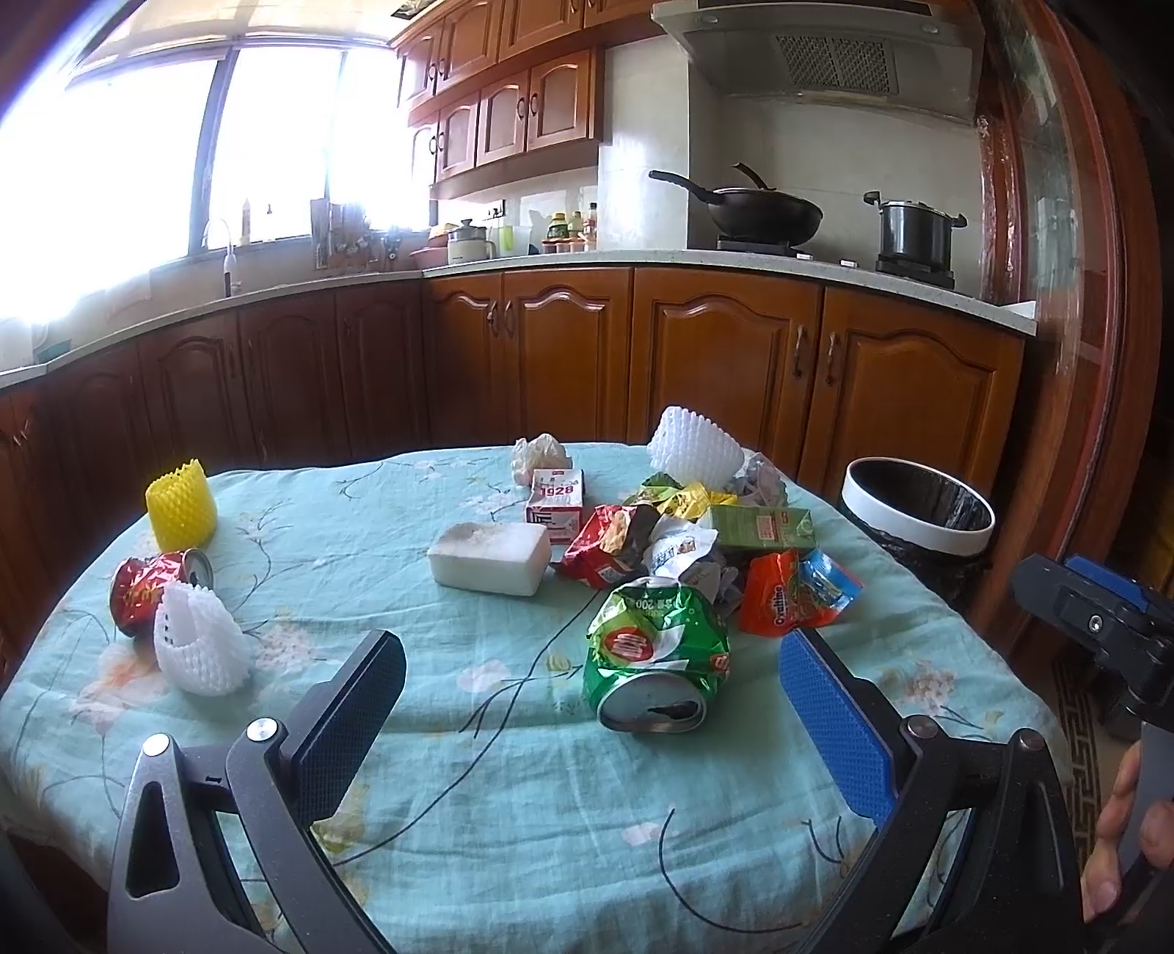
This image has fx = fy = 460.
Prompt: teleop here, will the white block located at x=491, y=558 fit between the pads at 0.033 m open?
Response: no

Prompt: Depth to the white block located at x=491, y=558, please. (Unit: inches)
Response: 14.6

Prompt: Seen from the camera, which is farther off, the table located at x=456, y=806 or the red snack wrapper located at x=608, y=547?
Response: red snack wrapper

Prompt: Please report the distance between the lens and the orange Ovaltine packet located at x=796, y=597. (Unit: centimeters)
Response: 31.0

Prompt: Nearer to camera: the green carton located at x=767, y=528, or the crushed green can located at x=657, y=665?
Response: crushed green can

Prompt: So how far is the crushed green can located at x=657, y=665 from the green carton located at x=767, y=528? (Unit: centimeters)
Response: 16.7

